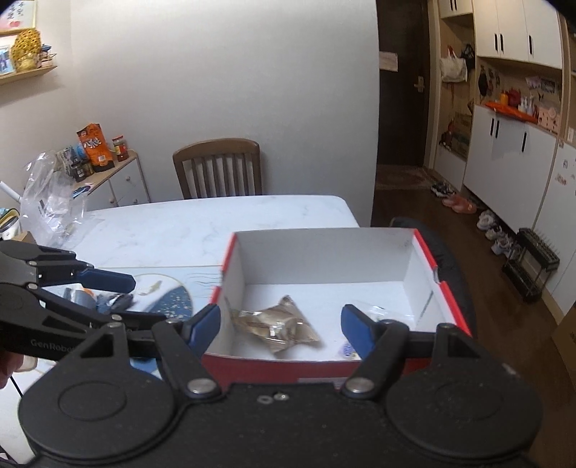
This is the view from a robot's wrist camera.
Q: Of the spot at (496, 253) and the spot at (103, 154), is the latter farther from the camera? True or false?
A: false
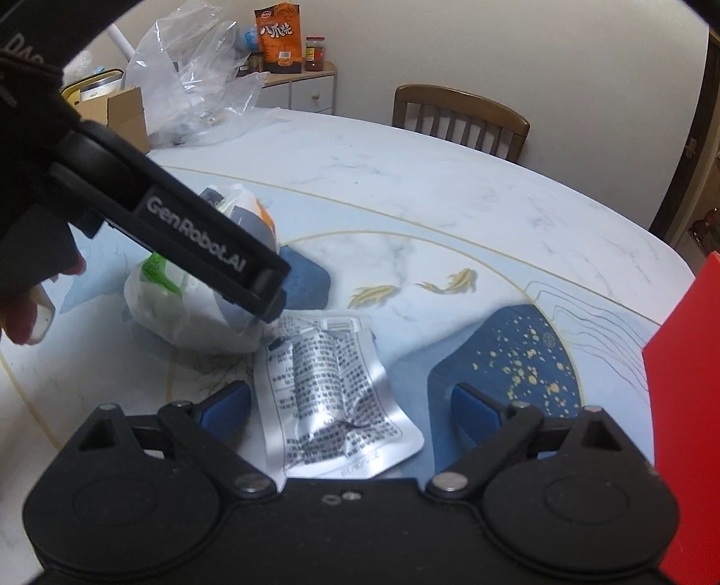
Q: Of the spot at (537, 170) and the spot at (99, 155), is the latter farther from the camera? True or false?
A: false
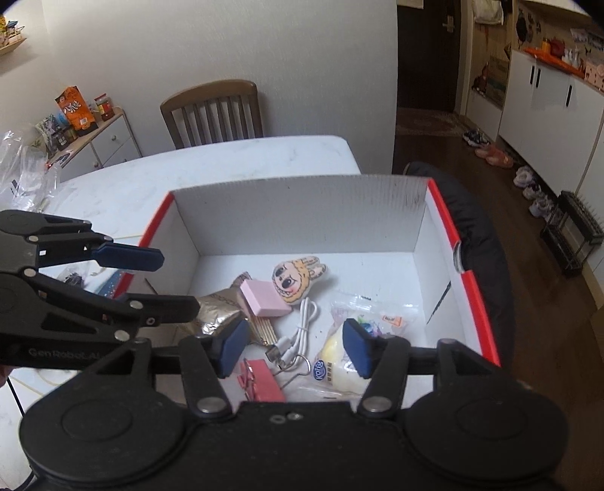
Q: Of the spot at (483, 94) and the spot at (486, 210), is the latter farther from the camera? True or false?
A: false
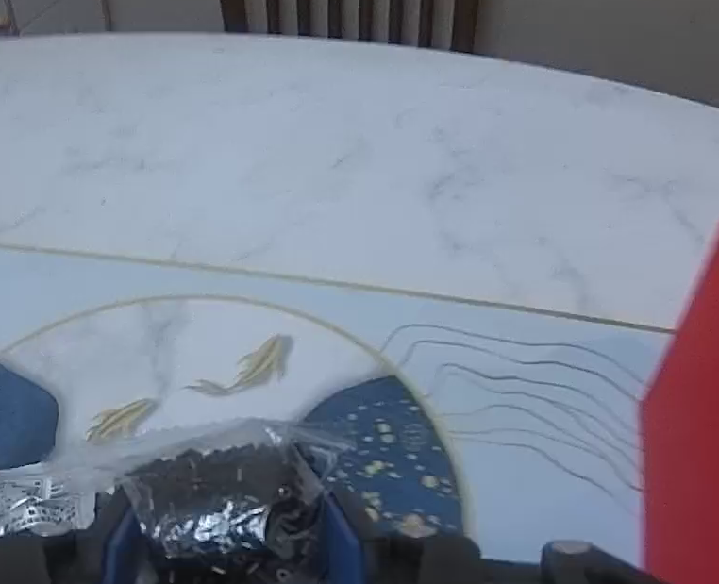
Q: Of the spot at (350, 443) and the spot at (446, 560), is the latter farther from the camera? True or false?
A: false
